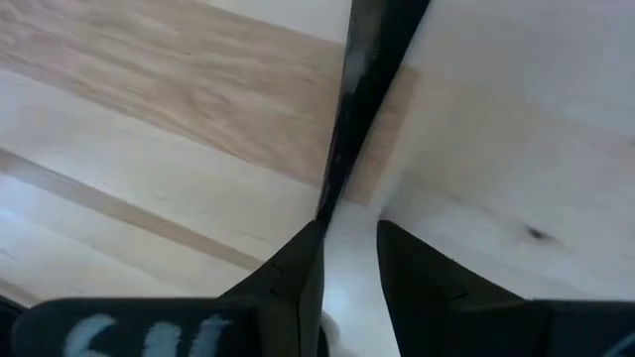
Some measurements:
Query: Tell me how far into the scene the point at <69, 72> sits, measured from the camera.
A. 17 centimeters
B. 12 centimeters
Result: B
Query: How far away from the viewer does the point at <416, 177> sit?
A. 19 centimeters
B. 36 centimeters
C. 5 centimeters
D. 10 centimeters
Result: D
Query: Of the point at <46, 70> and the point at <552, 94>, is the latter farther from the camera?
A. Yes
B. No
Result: B
